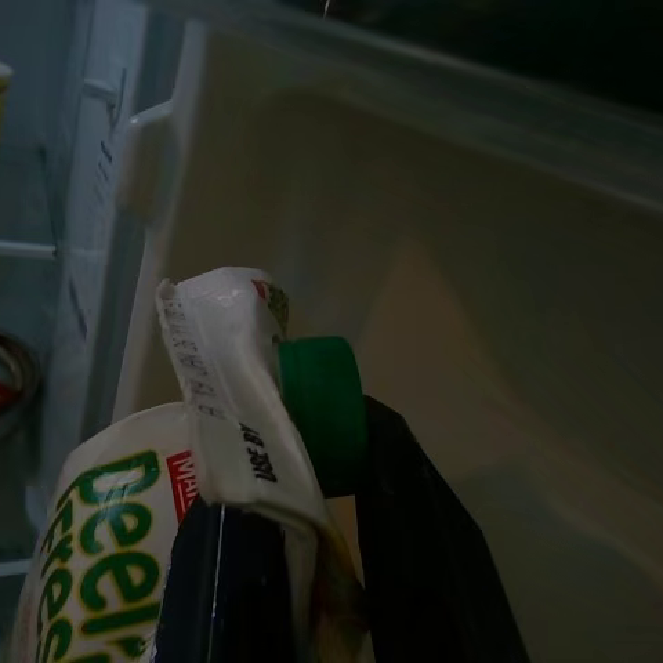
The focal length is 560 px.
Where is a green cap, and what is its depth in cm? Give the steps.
Position in the image: (321, 383)
Edge pixels: (313, 339), (339, 495)
Size in pixels = √((339 - 313)² + (495 - 339)²) = 158 px
True size ≈ 2.6 cm
Depth = focal length · true size / size in pixels = 560 · 2.6 / 158 = 9.2 cm
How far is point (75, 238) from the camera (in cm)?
34.3
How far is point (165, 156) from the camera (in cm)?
16.9
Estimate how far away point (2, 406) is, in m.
0.48
